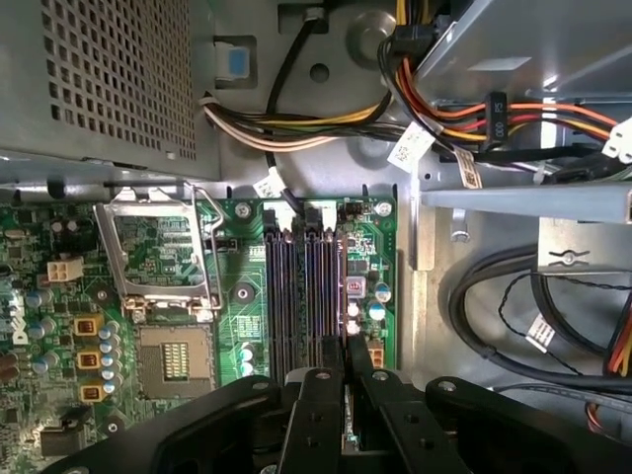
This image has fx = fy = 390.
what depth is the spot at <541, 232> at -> Approximately 15.9 centimeters
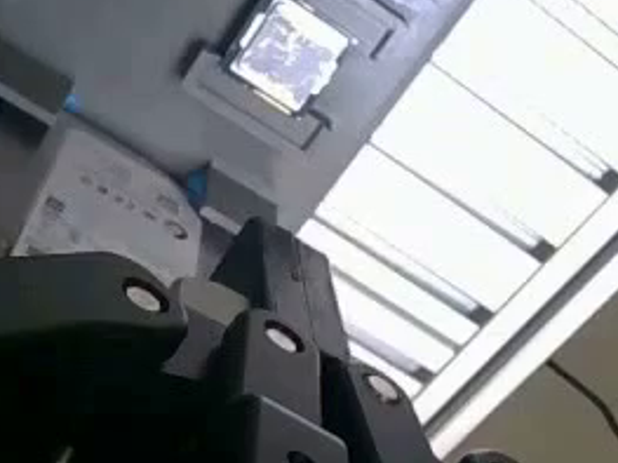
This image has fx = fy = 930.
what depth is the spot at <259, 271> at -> Approximately 14.4 centimeters
